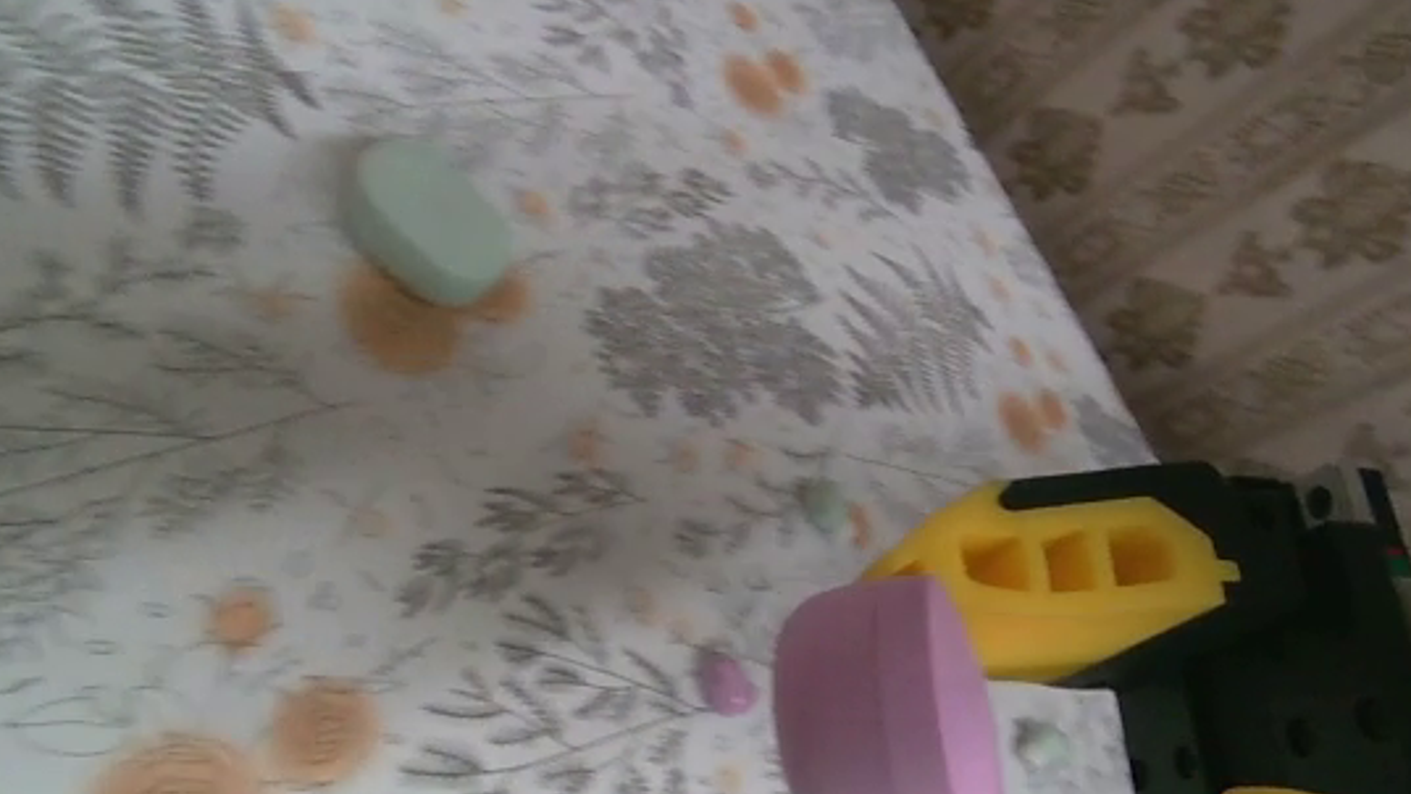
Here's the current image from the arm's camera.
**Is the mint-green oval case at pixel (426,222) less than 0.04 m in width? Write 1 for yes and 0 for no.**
0

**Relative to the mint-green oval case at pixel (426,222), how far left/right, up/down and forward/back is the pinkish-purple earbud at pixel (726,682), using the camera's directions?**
right: 0.101 m, down: 0.158 m, forward: 0.021 m

